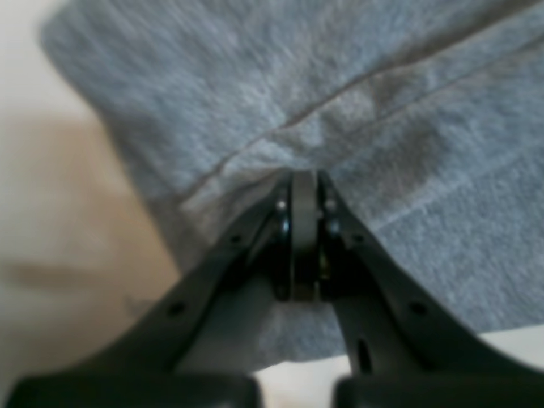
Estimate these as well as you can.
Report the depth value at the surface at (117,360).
It's roughly 2.2 inches from the lens.
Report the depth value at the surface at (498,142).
It's roughly 4.4 inches from the lens.
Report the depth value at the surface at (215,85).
It's roughly 5.3 inches from the lens.
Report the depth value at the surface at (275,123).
It's roughly 5.4 inches from the lens.
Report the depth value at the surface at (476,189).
It's roughly 4.7 inches from the lens.
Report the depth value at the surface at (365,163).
It's roughly 5.0 inches from the lens.
